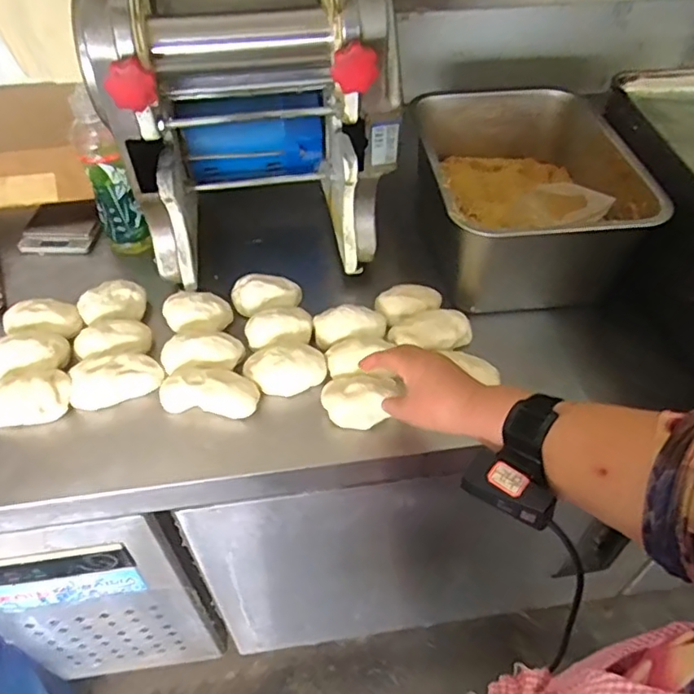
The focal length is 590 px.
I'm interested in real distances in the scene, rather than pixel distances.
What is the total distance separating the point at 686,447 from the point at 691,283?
0.407m

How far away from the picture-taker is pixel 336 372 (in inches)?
26.86

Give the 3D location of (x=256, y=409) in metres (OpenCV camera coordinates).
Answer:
(-0.104, 0.071, 0.672)

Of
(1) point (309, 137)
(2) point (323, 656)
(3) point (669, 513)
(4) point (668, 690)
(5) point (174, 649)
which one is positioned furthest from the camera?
(2) point (323, 656)

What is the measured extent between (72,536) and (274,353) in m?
0.313

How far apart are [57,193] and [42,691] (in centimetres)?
83.4

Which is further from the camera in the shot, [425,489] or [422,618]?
[422,618]

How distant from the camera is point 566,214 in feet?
2.061

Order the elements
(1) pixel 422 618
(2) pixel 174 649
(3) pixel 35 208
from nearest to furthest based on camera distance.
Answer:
(3) pixel 35 208 → (2) pixel 174 649 → (1) pixel 422 618

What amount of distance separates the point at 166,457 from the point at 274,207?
1.554 feet

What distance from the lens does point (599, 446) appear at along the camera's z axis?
0.418 meters

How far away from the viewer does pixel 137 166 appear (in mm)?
633

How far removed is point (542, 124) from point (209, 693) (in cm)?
121.7

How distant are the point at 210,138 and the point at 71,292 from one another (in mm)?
297

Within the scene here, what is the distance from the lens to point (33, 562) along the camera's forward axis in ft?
2.287

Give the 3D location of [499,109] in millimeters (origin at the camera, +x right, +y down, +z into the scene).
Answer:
(232, -360, 891)

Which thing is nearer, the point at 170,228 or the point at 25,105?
the point at 170,228

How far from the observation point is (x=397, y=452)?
65.5cm

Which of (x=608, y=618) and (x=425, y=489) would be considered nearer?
(x=425, y=489)

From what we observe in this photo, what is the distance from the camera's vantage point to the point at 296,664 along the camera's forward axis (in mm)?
1217

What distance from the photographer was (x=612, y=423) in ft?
1.401

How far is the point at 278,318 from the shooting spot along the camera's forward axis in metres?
0.710

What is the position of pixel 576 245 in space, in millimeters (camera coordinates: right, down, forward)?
(275, -122, 706)
